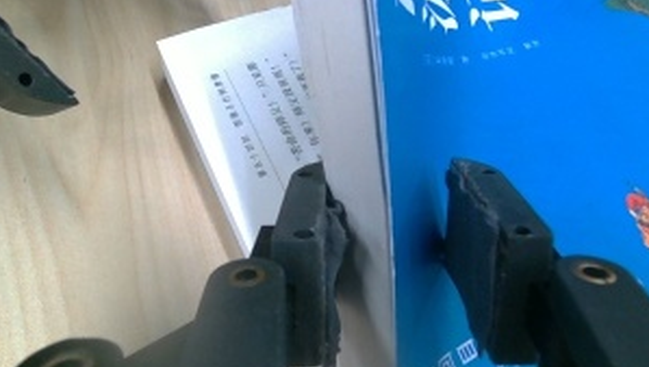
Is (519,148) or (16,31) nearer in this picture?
(519,148)

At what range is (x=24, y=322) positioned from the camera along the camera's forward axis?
0.13 m

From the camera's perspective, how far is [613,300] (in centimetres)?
5.9

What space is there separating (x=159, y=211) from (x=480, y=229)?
10.5 centimetres

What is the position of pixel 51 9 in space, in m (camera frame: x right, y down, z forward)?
(-0.101, -0.065, 0.178)

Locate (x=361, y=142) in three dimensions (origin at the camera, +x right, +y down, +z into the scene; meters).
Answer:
(0.007, -0.008, 0.086)

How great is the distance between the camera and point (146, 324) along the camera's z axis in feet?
0.44

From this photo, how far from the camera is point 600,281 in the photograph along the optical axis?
0.206 ft

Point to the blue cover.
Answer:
(595, 74)

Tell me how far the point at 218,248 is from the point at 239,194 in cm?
1.9

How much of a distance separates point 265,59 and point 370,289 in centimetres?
9.6

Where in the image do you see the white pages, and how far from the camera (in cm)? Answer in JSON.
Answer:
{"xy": [335, 74], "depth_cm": 8.7}

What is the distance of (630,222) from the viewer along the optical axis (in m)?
0.14

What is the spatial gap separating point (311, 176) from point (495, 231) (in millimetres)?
39

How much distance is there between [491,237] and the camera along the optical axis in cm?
7.5

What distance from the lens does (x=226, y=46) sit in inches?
6.18

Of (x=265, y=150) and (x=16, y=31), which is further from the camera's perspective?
(x=16, y=31)

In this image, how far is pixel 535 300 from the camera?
0.07 m

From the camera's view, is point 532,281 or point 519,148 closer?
point 532,281
